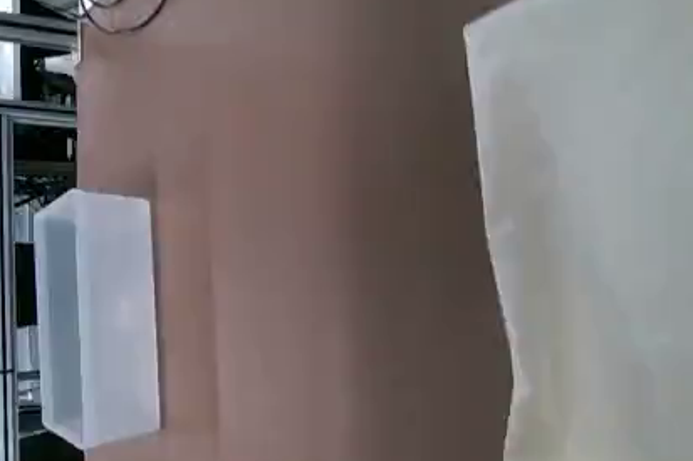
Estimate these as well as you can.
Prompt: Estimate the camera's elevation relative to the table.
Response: 31.4 centimeters

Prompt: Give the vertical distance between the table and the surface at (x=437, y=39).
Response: 0.0 centimeters

